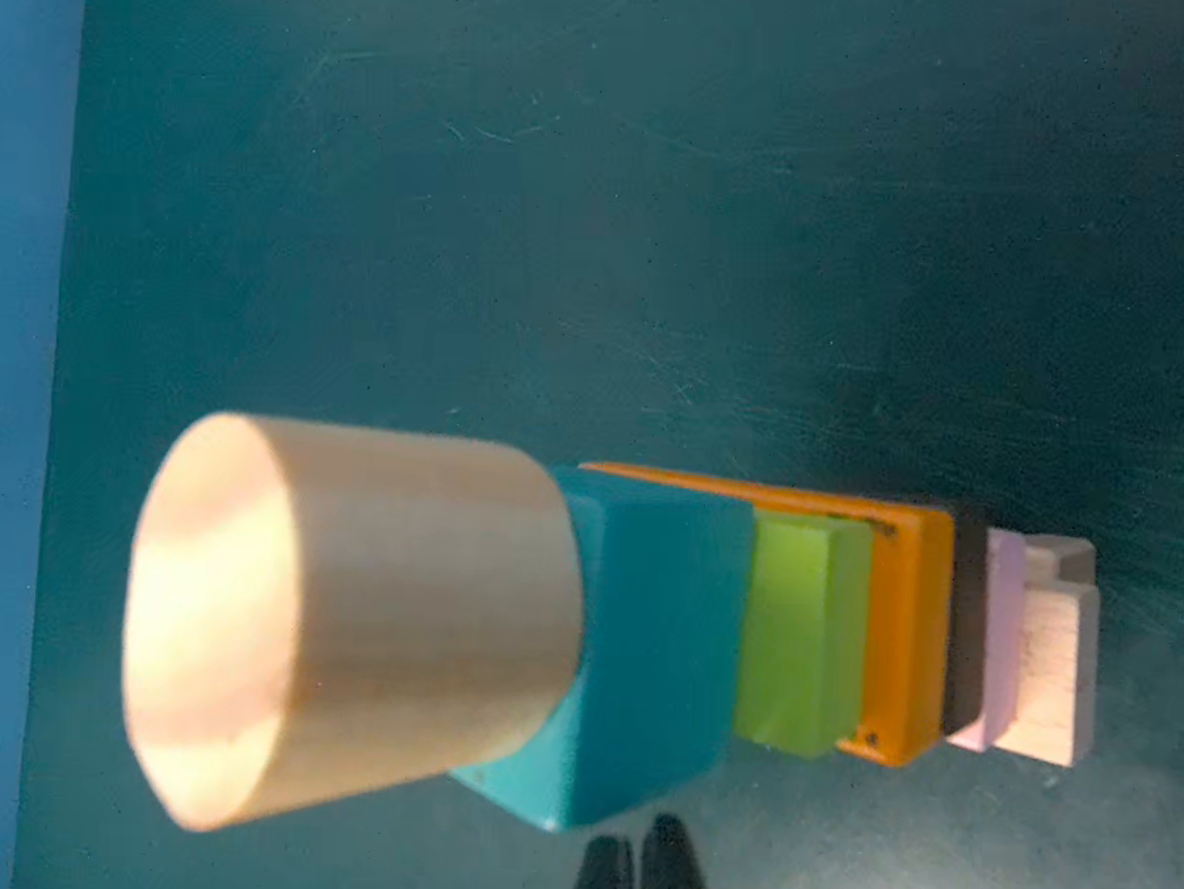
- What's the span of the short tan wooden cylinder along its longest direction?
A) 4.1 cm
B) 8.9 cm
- A
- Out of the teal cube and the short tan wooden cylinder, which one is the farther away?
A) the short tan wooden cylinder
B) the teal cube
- B
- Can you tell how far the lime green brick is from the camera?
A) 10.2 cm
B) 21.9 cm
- A
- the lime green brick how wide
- 1.4 cm.
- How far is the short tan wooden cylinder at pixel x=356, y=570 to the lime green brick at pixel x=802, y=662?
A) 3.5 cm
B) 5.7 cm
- B
